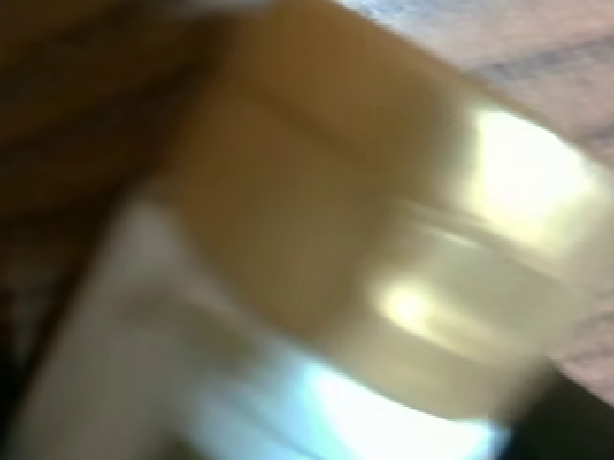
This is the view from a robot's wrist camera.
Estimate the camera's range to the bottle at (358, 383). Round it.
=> About 7 cm
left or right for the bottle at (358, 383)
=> Right
